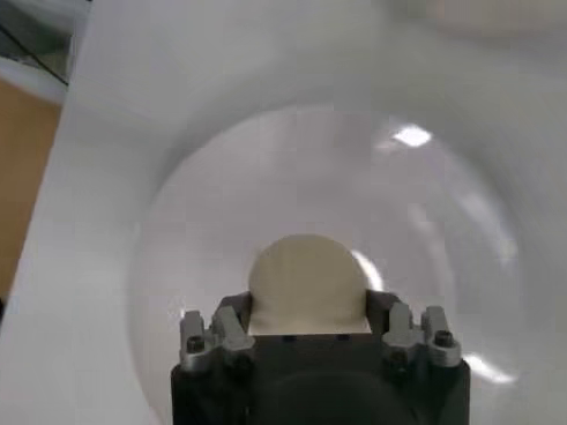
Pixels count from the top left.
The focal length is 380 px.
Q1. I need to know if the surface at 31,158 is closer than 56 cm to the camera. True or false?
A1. False.

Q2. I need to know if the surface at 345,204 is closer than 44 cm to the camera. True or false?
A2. True.

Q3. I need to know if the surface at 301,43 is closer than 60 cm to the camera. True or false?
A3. True.

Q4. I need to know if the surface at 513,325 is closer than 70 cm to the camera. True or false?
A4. True.

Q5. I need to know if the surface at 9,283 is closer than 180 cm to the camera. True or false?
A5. True.

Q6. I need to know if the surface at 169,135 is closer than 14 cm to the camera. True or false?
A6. False.

